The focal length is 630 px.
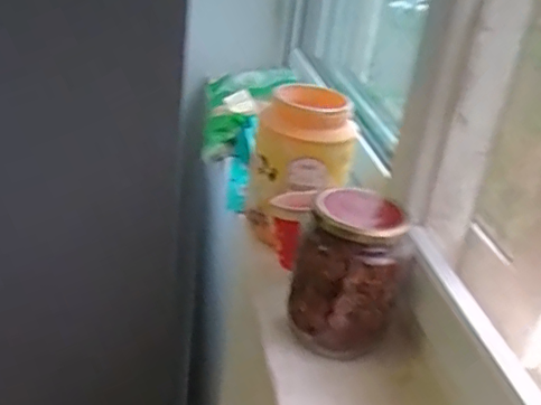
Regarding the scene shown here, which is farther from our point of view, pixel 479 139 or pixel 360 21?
pixel 360 21

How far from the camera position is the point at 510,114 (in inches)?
20.06

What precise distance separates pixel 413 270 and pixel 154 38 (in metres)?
0.283

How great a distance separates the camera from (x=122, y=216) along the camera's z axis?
0.628 metres

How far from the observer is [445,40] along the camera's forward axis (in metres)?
0.506

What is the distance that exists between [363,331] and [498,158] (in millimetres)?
182

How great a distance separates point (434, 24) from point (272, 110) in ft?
0.591

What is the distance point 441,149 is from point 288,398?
0.242 meters

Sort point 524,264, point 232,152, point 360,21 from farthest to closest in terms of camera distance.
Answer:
point 360,21, point 232,152, point 524,264

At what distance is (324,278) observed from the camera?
50.8cm

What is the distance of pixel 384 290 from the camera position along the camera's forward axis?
515 millimetres

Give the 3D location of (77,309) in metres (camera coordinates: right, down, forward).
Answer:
(-0.193, 0.107, 0.623)

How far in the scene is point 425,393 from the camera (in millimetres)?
503

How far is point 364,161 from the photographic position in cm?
80.9

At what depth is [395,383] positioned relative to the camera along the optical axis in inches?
20.70

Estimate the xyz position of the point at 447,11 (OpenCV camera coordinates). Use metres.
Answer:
(0.138, -0.149, 0.497)

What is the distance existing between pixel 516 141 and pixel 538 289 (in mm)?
121

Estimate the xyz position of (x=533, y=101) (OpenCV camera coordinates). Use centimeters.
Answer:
(20.4, -7.9, 49.7)

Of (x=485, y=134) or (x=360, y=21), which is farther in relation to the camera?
(x=360, y=21)

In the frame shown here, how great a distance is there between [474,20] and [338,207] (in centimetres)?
18.2

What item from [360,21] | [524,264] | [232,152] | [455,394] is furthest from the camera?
[360,21]

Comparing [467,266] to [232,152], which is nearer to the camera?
[467,266]

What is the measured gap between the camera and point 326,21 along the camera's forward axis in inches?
41.75
